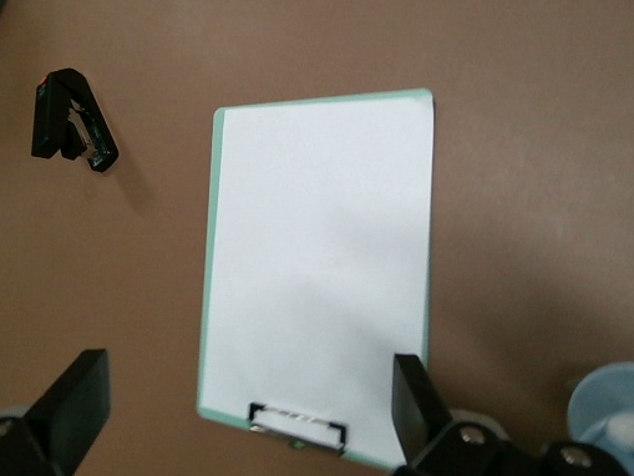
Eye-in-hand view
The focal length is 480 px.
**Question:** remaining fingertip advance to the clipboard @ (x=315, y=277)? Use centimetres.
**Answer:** Roughly 26.0 cm.

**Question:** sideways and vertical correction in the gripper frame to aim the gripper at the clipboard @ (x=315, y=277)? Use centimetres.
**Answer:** Shift 3.9 cm to the right and 4.9 cm down.

